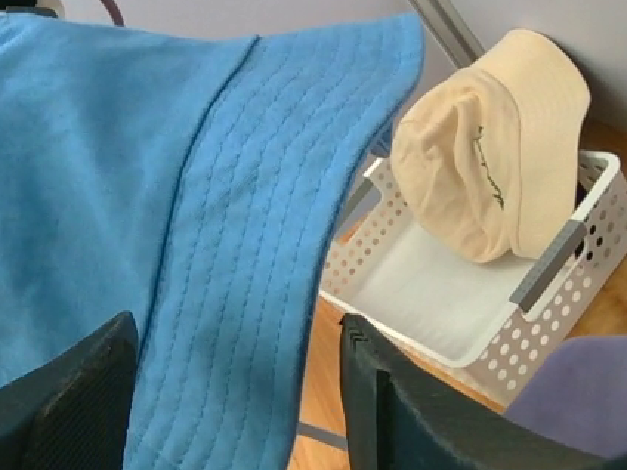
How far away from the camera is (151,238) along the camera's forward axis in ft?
0.552

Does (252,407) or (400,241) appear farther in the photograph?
(400,241)

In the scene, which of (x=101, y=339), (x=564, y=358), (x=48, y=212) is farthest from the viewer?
(x=564, y=358)

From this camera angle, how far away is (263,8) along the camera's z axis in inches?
29.12

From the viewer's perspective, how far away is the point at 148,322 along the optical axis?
16.7 cm

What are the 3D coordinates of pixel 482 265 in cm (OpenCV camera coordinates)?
(16.4, 3.0, 63.5)

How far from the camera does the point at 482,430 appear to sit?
8.1cm

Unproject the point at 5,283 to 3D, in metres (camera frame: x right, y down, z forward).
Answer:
(-0.089, 0.014, 0.177)

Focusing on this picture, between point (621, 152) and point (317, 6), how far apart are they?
370mm

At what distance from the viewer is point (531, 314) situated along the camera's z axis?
488mm

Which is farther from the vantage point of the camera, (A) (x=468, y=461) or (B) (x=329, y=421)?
(B) (x=329, y=421)

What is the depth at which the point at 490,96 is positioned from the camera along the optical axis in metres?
0.612

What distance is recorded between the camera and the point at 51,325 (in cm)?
17.9

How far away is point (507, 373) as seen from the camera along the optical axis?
1.623 ft

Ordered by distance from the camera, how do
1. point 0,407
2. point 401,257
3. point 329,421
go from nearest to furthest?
point 0,407
point 329,421
point 401,257

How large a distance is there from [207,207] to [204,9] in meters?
0.621

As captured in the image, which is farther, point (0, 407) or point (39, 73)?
point (39, 73)

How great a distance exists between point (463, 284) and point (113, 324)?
54.0 cm

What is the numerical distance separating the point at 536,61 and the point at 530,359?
0.273 meters

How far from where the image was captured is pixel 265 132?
0.166 metres

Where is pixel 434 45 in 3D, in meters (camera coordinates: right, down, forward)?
(0.148, -0.236, 0.806)

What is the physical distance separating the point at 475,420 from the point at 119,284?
4.55 inches

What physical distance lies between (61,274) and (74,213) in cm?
1.8
